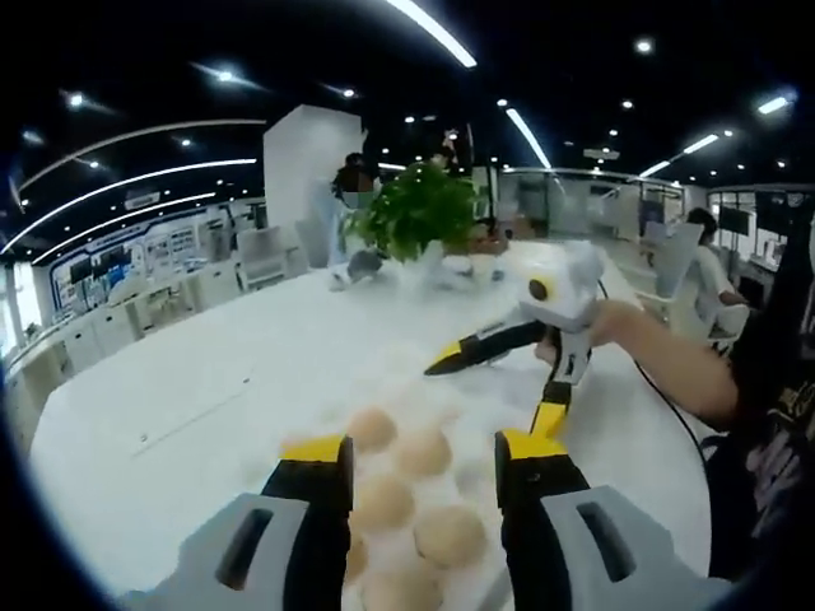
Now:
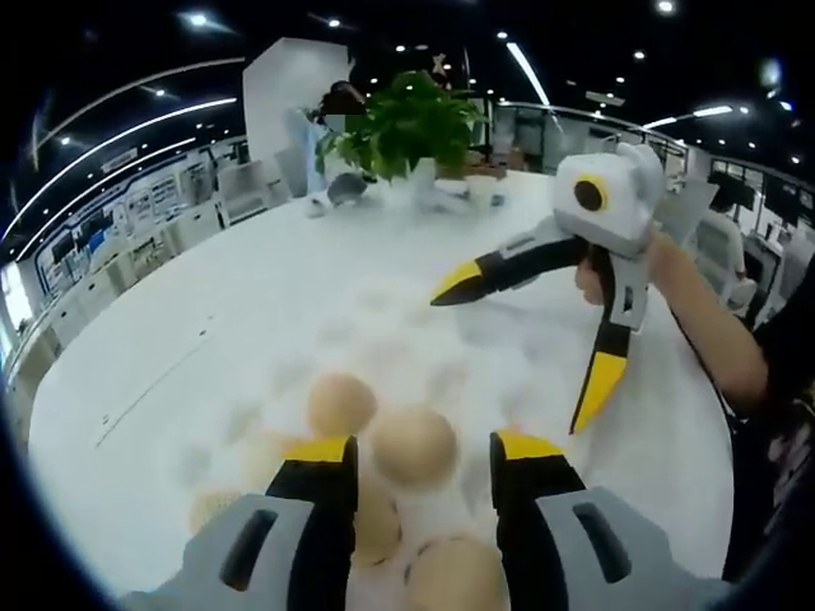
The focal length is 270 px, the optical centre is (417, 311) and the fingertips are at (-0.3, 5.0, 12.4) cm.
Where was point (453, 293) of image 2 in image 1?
[441, 365]
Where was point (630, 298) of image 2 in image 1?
[573, 362]
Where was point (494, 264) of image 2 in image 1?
[472, 343]
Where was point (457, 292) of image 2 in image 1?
[444, 364]
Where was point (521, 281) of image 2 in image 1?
[495, 356]
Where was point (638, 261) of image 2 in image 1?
[582, 334]
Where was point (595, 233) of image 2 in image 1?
[548, 316]
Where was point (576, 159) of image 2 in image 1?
[530, 259]
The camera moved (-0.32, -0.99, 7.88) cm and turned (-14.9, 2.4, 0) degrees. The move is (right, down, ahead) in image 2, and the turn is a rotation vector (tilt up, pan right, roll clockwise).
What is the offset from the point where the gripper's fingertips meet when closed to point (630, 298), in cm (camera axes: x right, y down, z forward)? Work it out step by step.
Same point in image 1: (573, 362)
Lens distortion: too large to triangulate
Estimated depth ≈ 13.8 cm
Right of the camera ≈ 14.1 cm
Down from the camera ≈ -0.8 cm
Offset = (right, down, depth) − fingertips = (14.1, -0.8, 13.8) − (-0.3, 5.0, 12.4) = (14.4, -5.8, 1.4) cm
Between the fingers? no
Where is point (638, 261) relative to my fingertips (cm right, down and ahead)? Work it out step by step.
Same point in image 1: (582, 334)
Lens distortion: too large to triangulate
Estimated depth ≈ 14.0 cm
Right of the camera ≈ 15.5 cm
Down from the camera ≈ -3.5 cm
Offset = (right, down, depth) − fingertips = (15.5, -3.5, 14.0) − (-0.3, 5.0, 12.4) = (15.8, -8.5, 1.6) cm
Between the fingers? no
